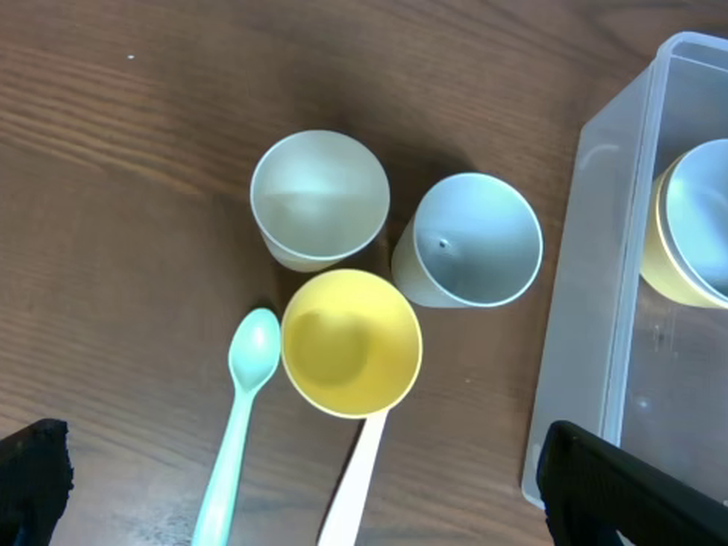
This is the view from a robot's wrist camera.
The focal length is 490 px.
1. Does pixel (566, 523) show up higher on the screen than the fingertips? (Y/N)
N
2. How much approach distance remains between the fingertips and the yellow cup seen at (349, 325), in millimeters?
about 215 millimeters
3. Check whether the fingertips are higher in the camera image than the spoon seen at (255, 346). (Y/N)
N
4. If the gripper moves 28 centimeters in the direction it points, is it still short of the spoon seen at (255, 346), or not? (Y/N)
N
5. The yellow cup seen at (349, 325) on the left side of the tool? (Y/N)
N
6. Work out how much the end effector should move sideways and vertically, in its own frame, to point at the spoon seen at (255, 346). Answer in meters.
0.027 meters left, then 0.115 meters down
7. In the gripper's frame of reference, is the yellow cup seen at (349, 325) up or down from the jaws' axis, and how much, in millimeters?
107 millimeters down
